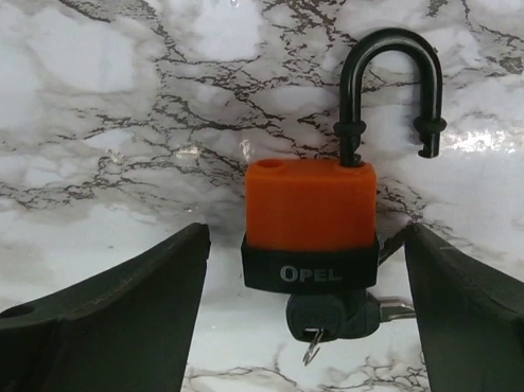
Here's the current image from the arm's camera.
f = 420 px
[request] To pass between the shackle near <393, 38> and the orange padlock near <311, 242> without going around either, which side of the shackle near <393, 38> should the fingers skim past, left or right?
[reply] left
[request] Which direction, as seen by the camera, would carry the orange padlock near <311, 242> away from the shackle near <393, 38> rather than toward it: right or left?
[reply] left
